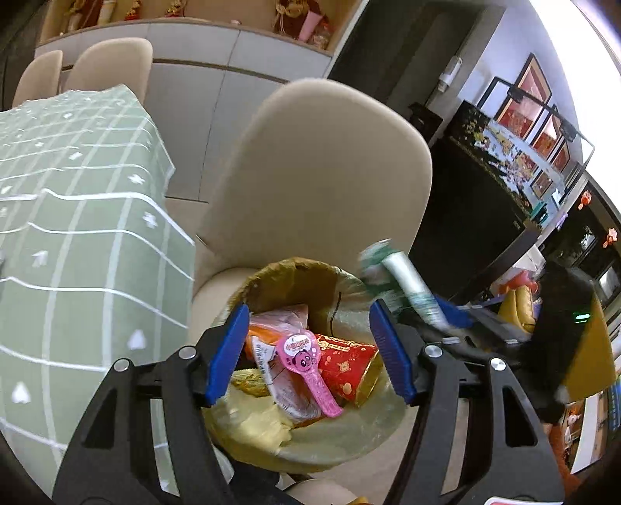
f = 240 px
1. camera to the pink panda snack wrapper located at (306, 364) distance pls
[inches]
8.2in.
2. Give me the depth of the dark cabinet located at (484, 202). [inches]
47.6in.
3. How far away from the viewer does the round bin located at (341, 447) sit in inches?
5.8in.
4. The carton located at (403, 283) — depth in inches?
6.5in.
